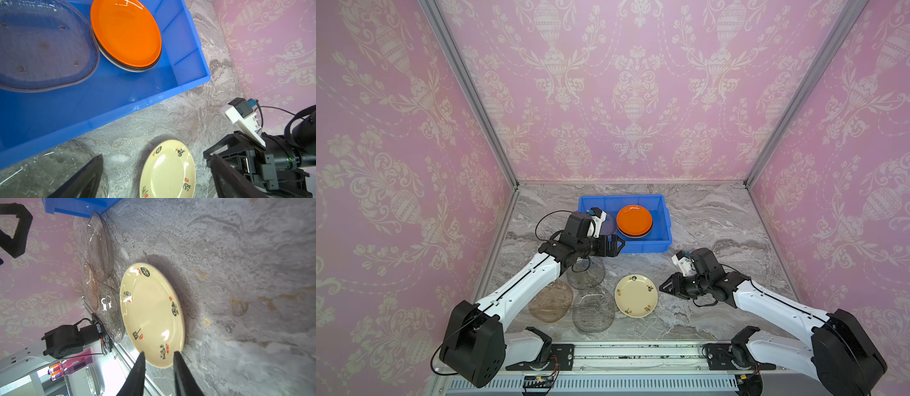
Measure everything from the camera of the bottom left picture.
whats the distance gripper tips -> the cream plate at pixel (x=150, y=314)
Measure in cm. Digits only.
9.8
